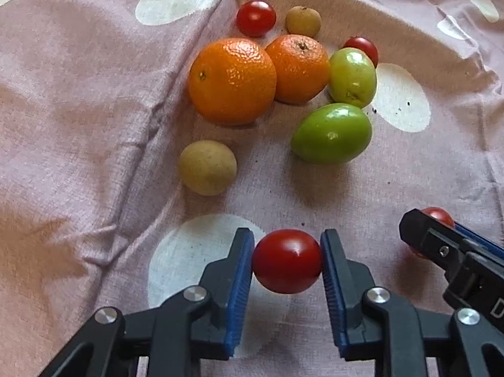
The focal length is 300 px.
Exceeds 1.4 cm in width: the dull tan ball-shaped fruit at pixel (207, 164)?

yes

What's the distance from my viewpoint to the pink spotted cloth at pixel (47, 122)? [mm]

119 mm

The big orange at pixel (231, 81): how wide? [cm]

4.3 cm

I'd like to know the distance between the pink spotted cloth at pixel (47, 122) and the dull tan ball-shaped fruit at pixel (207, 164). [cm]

9.6 cm

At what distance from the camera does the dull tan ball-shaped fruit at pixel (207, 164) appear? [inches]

4.9 in

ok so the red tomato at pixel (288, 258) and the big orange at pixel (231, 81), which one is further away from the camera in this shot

the big orange

